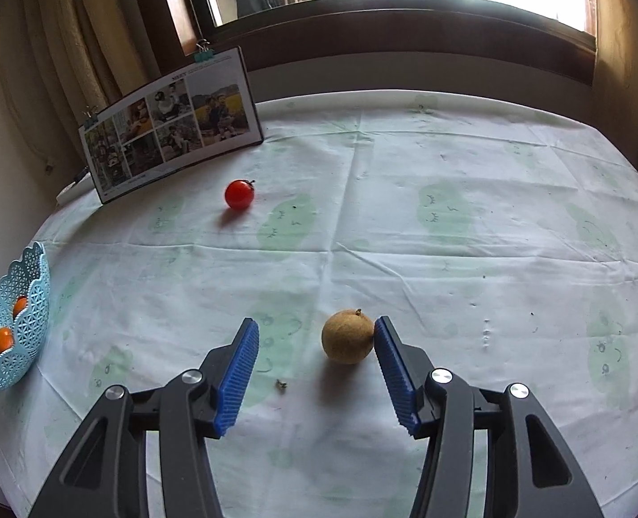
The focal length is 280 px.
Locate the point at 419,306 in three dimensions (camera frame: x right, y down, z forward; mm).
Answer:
(57, 27, 147)

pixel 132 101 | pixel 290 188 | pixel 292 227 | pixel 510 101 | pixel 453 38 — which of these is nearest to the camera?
pixel 292 227

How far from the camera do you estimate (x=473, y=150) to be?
0.244 m

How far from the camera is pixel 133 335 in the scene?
16.5 centimetres

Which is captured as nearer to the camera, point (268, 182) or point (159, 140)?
point (268, 182)

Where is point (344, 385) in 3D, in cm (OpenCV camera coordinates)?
(1.3, 6.3, 12.6)

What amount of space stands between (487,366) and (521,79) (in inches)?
28.28

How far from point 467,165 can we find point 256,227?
0.671 ft

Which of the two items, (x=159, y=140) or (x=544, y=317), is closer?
(x=544, y=317)

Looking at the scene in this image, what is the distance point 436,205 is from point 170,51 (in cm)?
86.3

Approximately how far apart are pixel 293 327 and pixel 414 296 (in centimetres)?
7.2

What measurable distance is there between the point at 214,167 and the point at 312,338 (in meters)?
0.267

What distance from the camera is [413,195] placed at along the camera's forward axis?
21.0 cm

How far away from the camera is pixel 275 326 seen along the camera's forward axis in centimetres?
15.6

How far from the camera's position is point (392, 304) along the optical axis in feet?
0.497

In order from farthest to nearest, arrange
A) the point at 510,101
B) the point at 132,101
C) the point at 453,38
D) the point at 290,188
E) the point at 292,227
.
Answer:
1. the point at 510,101
2. the point at 453,38
3. the point at 132,101
4. the point at 290,188
5. the point at 292,227

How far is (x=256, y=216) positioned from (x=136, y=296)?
0.127 meters

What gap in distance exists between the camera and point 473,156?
0.770 ft

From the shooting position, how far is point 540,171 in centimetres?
20.4

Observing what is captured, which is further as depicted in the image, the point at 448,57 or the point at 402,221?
the point at 448,57

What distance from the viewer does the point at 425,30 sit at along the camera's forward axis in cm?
43.1

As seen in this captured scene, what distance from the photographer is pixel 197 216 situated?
249 mm

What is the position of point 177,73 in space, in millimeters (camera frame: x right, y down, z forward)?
(-191, -250, 271)
